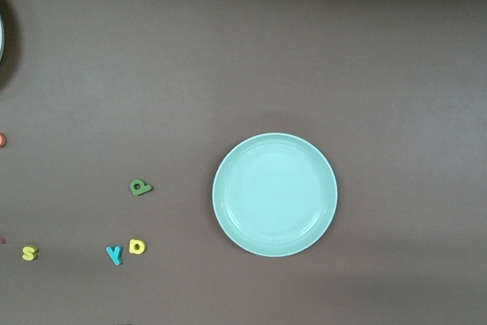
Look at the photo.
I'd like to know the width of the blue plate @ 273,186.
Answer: 19.7 centimetres
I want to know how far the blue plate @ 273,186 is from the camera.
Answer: 55.6 centimetres
